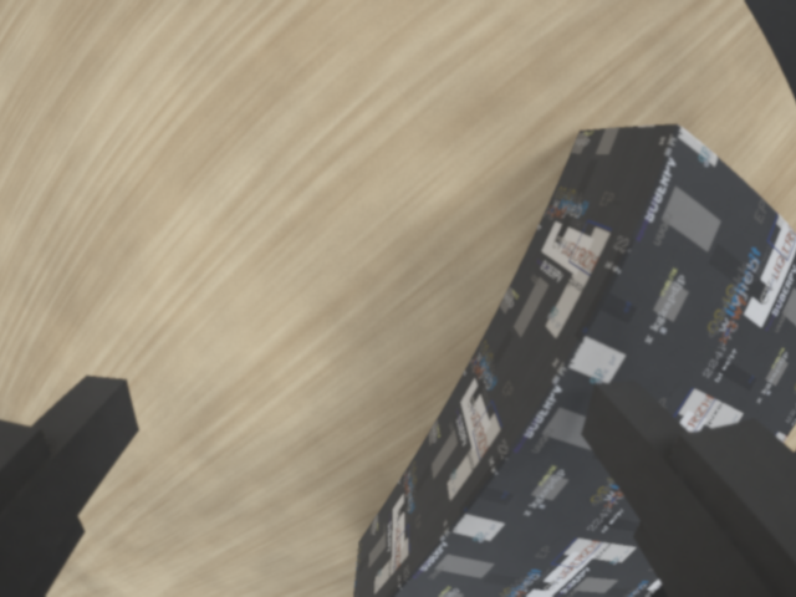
Operator: Please estimate how far the box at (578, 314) lies ahead of the gripper tips along its pointing axis. (Unit: centimeters)
Robot: 1.4
Operator: Please report the left/right offset of the box from the gripper. (Unit: centimeters)
Robot: right by 5.1
Operator: Which horizontal and vertical shift centers the end effector on the point at (771, 121) (centimeters)?
Robot: right by 17.3, up by 8.6
Operator: How far are the fingers' ends from the point at (314, 555) (centimeters)?
Robot: 15.7
Operator: Relative to the hand, does the point at (327, 331) fall on the left or right?
Robot: left
Operator: Report the depth value at the point at (771, 121). (Unit: centimeters)
Robot: 11.1
